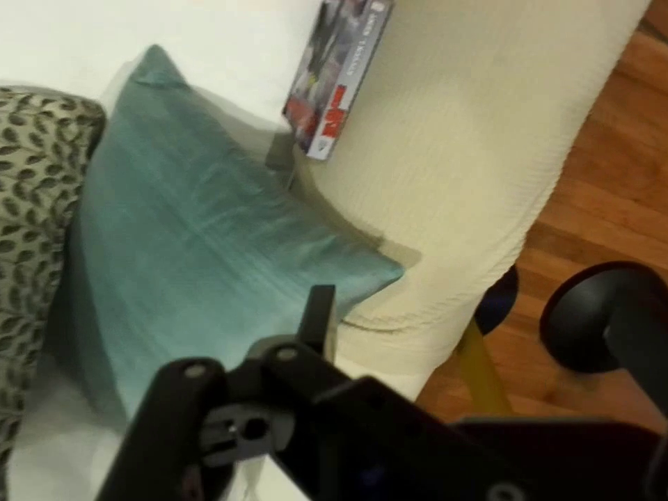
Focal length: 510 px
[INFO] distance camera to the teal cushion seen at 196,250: 48.1 cm
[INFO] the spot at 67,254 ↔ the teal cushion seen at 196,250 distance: 17.2 cm
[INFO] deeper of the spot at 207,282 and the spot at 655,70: The spot at 655,70
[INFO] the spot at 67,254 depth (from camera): 56.1 cm
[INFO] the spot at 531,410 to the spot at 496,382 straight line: 65.7 cm
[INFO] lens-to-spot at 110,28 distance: 57.6 cm
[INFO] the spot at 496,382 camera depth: 95.9 cm
